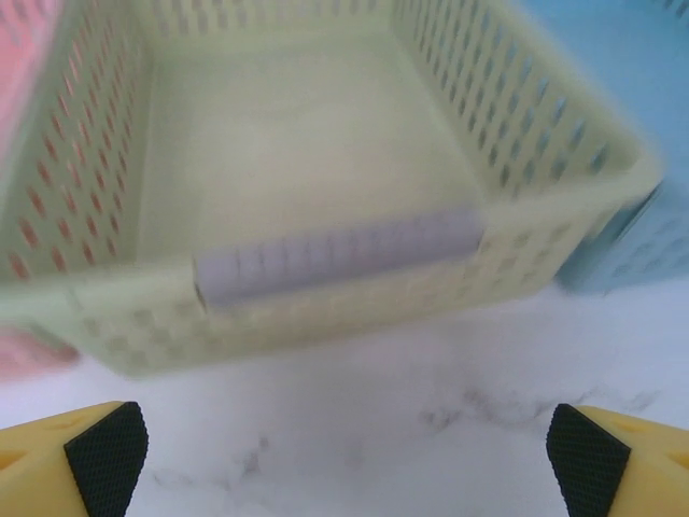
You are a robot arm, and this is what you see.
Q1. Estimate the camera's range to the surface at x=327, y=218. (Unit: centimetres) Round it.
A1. roughly 23 cm

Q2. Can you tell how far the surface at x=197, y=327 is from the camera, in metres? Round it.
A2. roughly 0.15 m

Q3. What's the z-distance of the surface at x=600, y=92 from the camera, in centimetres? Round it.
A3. roughly 16 cm

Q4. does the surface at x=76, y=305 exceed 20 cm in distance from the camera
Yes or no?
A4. no

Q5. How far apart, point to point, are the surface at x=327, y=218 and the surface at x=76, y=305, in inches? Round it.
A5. roughly 5 in

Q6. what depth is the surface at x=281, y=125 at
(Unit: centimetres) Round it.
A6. roughly 28 cm

